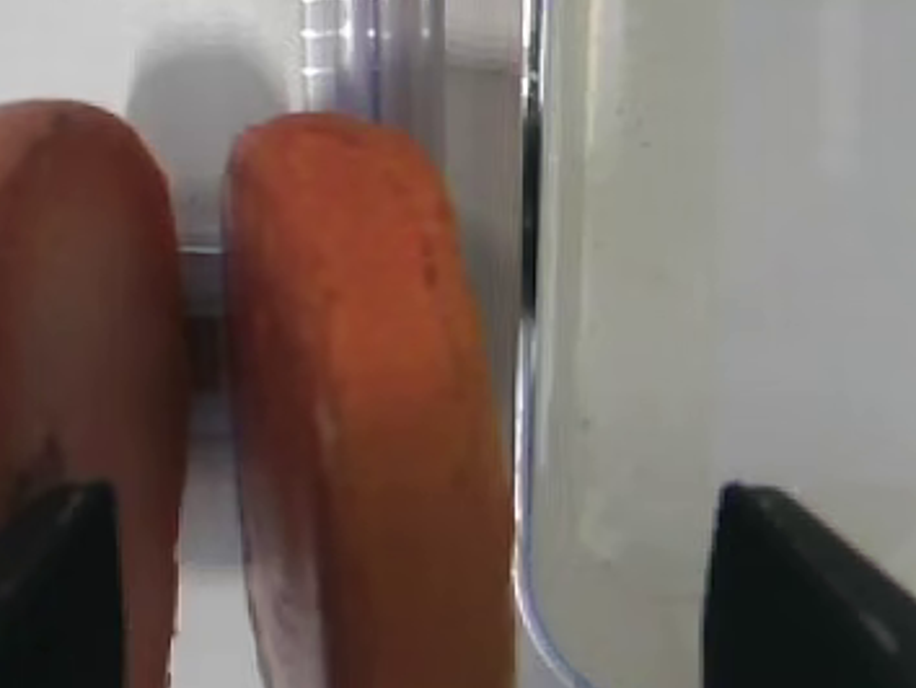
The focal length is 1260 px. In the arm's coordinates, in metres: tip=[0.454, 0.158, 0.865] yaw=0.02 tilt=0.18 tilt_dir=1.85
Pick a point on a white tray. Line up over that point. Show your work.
White tray: pixel (549, 327)
Spot straight below the gripper: (417, 536)
Error right in the image ~ 0.019 m
Error up in the image ~ -0.002 m
Image right, in the arm's axes = (cos(yaw), sin(yaw)) = (cos(0.02), sin(0.02)) = (1.000, 0.020)
Image up, in the arm's axes = (-sin(yaw), cos(yaw)) = (-0.020, 1.000)
Move = error right * image right + error up * image up = 0.019 * (1.000, 0.020) + (-0.002) * (-0.020, 1.000) = (0.019, -0.002) m
Target = tip + move = (0.454, 0.158) + (0.019, -0.002) = (0.473, 0.156) m
Distance to move = sqrt(0.019**2 + (-0.002)**2) = 0.019 m
Lined up before the move (within 0.02 m)? 0.019 < 0.02, so yes
